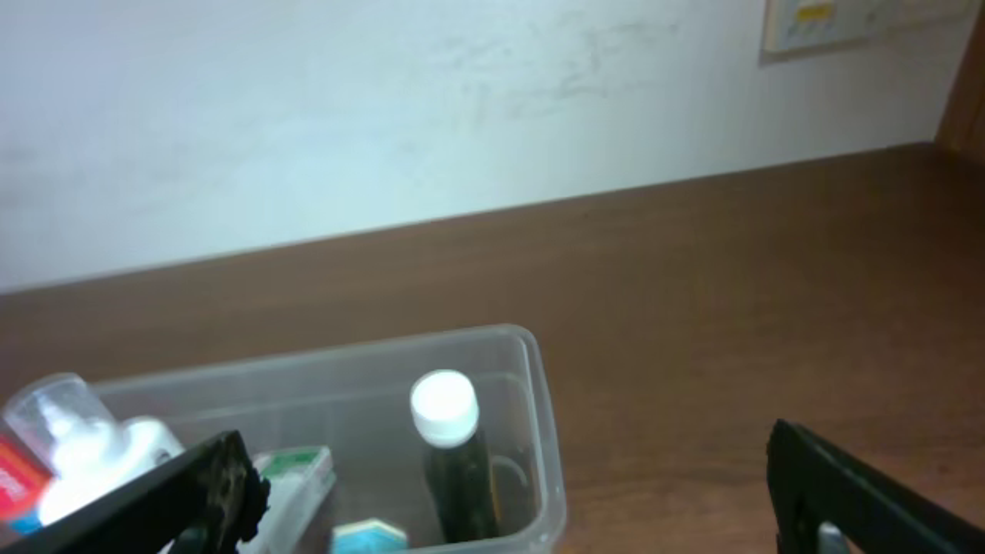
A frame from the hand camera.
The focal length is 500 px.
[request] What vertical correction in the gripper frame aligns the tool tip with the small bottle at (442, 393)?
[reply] 2.9in down.
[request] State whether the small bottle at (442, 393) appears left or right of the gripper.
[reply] Left.
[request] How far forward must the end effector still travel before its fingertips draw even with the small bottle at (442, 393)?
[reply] 4.5in.
